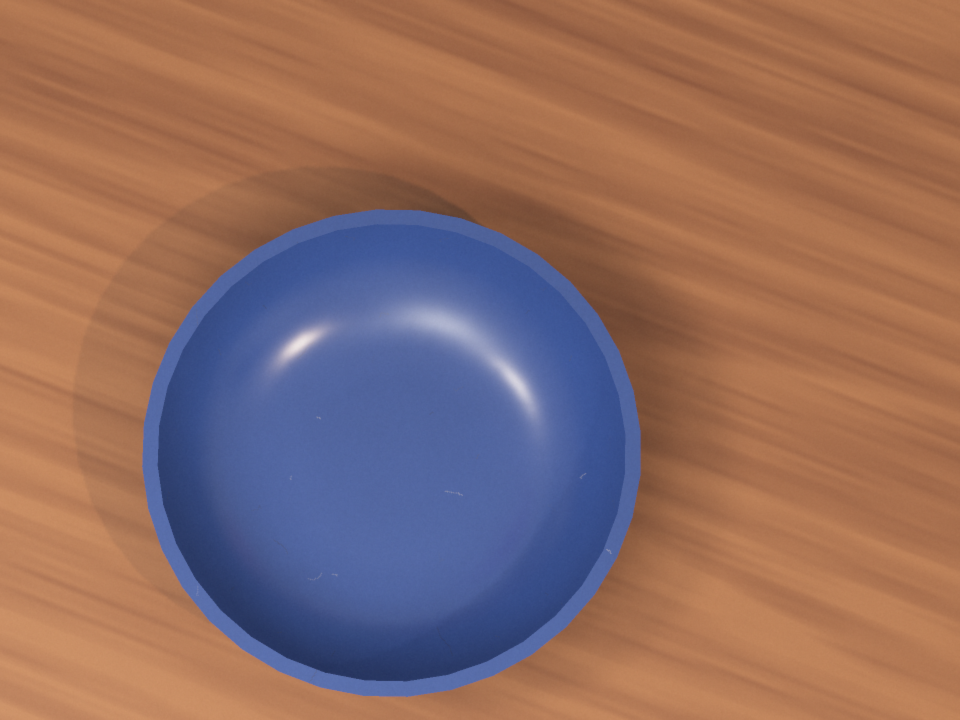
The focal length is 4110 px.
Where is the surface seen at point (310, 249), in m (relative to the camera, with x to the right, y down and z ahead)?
(-0.033, -0.022, 0.812)

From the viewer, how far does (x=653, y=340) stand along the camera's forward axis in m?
0.829

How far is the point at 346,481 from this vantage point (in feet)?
2.683

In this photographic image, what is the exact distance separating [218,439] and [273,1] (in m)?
0.095

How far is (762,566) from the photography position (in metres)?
0.818

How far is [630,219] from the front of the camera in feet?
2.738

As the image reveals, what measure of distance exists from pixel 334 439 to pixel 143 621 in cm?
5.2

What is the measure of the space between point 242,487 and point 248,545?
0.040ft

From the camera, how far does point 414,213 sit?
0.810 metres

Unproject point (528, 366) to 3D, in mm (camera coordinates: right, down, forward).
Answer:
(10, 1, 820)

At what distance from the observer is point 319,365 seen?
823 millimetres

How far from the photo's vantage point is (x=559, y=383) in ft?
2.678

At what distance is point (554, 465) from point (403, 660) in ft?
0.165

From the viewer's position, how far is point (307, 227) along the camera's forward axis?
31.87 inches

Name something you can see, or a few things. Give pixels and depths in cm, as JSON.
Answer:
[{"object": "bowl", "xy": [391, 453], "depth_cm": 81.9}]
